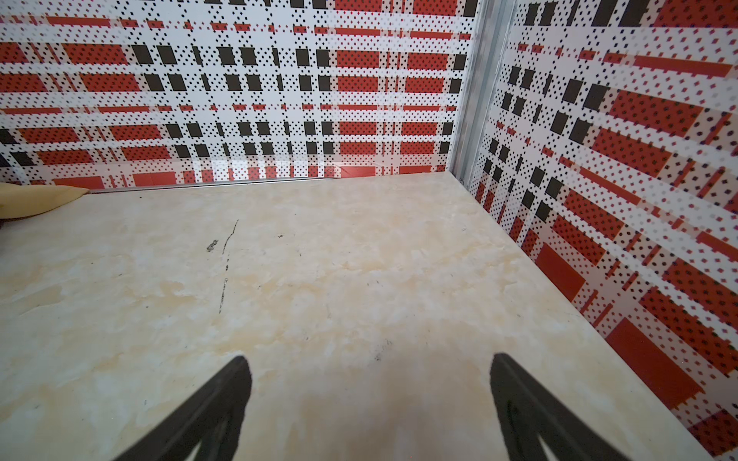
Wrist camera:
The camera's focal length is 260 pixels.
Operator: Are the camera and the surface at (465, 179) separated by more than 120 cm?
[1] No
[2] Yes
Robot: [1]
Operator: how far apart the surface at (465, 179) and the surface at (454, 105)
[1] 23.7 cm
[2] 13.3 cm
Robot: [2]
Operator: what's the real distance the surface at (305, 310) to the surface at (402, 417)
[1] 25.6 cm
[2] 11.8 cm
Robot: [2]
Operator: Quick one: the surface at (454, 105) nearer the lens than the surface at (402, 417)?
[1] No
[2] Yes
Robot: [1]
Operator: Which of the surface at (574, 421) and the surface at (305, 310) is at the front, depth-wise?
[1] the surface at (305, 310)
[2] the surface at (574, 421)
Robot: [2]
